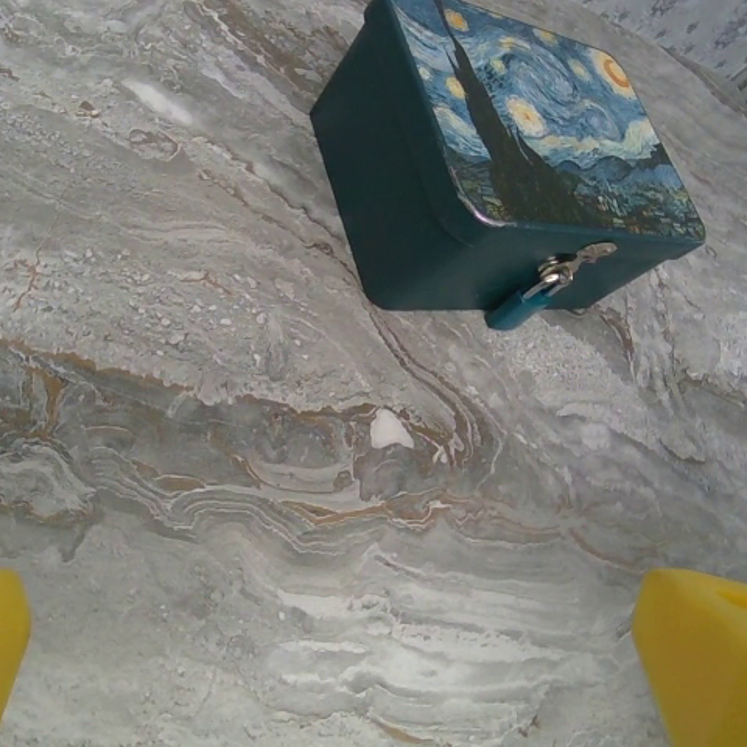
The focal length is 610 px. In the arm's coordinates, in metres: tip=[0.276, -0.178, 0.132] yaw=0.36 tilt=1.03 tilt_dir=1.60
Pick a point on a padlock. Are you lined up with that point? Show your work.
Padlock: at (534, 294)
Spot straight below the gripper: (146, 653)
Error right in the picture ≈ 0.161 m
Error up in the picture ≈ 0.166 m
Picture right, in the arm's axes = (cos(yaw), sin(yaw)) = (cos(0.36), sin(0.36)) = (0.936, 0.352)
Picture up, in the arm's axes = (-sin(yaw), cos(yaw)) = (-0.352, 0.936)
Move = error right × picture right + error up × picture up = 0.161 × (0.936, 0.352) + 0.166 × (-0.352, 0.936) = (0.092, 0.212) m
Goal = tip + move = (0.276, -0.178) + (0.092, 0.212) = (0.368, 0.034) m
Length of the move = √(0.092² + 0.212²) = 0.231 m
Lined up (within 0.02 m)? 0.231 ≥ 0.02, so no
